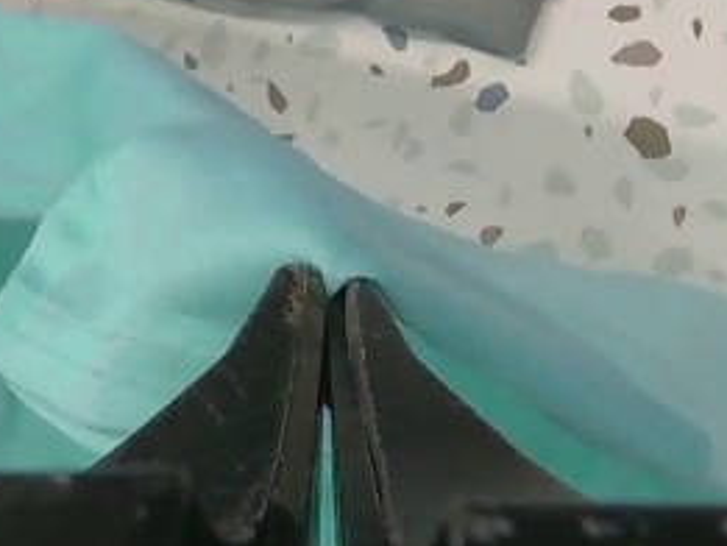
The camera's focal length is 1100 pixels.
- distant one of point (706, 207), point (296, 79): Point (296, 79)
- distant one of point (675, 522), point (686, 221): Point (686, 221)
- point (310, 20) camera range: 53 cm
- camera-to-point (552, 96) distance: 48 cm
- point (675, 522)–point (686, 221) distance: 43 cm
